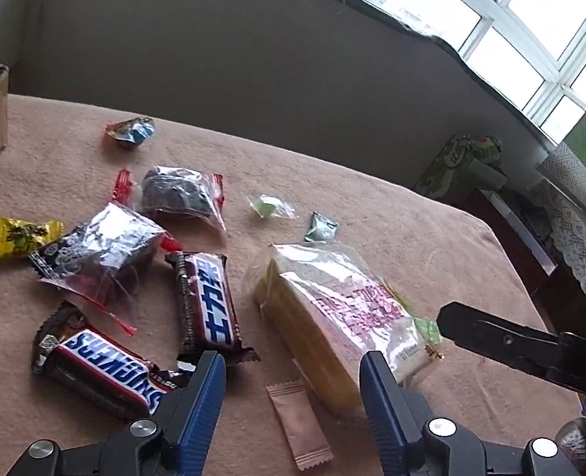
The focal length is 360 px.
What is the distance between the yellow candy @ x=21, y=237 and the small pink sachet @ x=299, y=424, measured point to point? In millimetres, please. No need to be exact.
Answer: 188
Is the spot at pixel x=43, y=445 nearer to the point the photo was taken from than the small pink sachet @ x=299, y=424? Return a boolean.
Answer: true
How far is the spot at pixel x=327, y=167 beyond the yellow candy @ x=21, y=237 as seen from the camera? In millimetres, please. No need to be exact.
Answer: 226
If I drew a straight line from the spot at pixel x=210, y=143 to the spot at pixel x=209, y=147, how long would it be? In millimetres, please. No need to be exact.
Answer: 8
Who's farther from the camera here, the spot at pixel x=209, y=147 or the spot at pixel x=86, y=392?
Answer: spot at pixel x=209, y=147
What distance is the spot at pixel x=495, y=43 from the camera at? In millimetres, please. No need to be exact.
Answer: 1447
